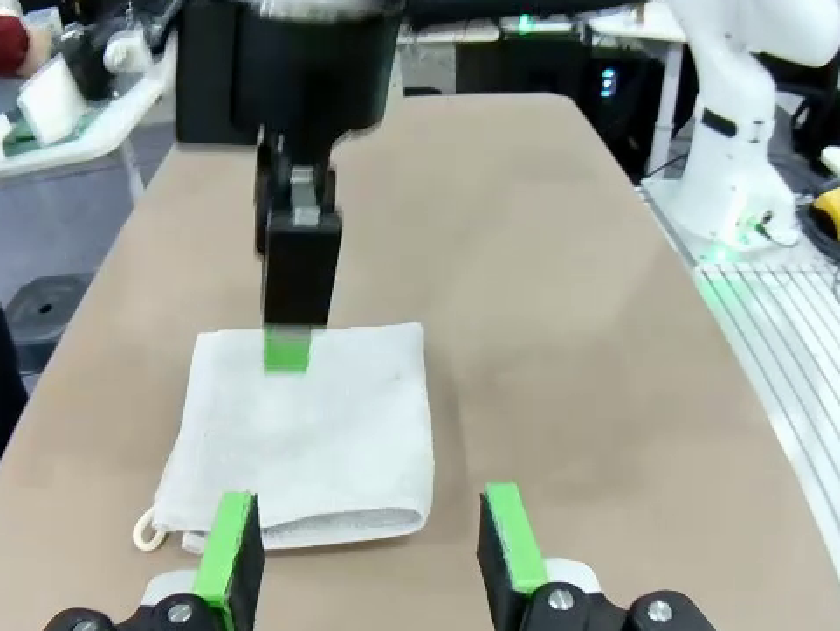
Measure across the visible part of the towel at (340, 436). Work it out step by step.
True span ≈ 18.3 cm
Endpoints: (175, 443), (430, 433)
Apparent span = sqrt((430 - 175)^2 + (443 - 433)^2) = 255 px
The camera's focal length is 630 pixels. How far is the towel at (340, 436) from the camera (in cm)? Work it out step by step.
Distance from the camera = focal length * true span / apparent span = 630 * 18.3 / 255 = 45.2 cm
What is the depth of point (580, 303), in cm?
52.6
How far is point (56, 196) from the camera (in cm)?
286.5
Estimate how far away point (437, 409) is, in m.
0.45
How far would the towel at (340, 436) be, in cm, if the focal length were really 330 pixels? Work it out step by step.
Distance from the camera = focal length * true span / apparent span = 330 * 18.3 / 255 = 23.7 cm
